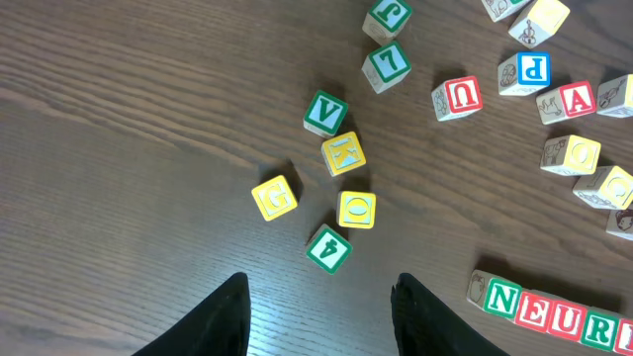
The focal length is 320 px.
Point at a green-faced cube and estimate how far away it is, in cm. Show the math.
Location: (326, 113)
Endpoints: (316, 132), (334, 97)
Apparent span = sqrt((334 - 316)**2 + (132 - 97)**2) = 39 px
True span ~ 3.4 cm
Distance = focal length * true span / apparent span = 320 * 3.4 / 39 = 27.9 cm
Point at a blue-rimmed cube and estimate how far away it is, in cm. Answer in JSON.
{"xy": [526, 69], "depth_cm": 28.4}
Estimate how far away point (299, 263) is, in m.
0.298
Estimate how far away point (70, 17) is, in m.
0.300
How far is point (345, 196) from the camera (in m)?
0.272
